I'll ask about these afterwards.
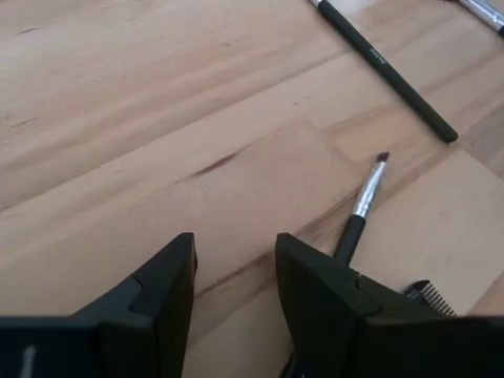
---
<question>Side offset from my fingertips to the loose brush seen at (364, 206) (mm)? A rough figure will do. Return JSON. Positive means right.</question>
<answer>{"right_mm": 45}</answer>
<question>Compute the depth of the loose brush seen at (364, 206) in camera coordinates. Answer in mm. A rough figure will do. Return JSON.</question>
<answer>{"value_mm": 117}</answer>
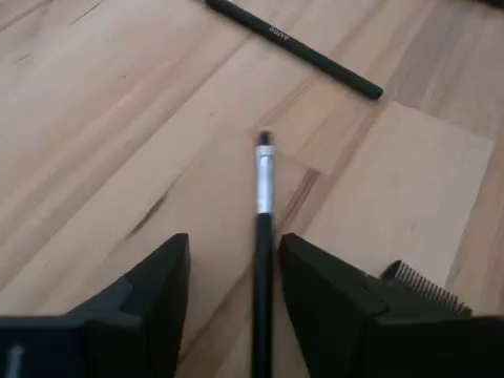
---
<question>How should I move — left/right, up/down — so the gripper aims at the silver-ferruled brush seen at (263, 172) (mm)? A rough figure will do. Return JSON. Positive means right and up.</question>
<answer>{"right_mm": 11, "up_mm": 19}</answer>
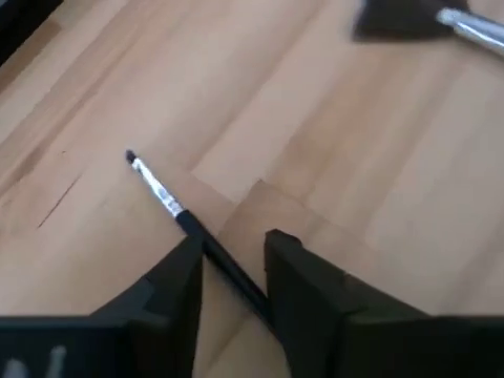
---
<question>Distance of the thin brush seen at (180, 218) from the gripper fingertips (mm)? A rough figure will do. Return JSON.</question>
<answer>{"value_mm": 29}</answer>
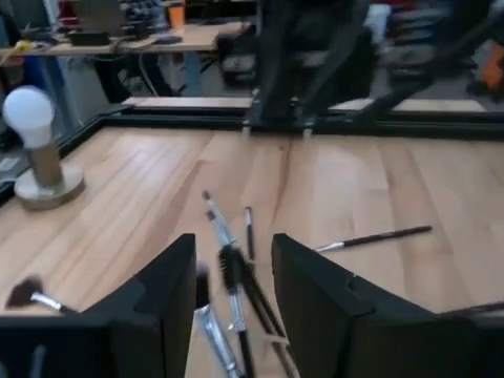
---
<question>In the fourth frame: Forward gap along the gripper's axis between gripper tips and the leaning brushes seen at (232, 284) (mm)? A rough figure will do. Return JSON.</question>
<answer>{"value_mm": 82}</answer>
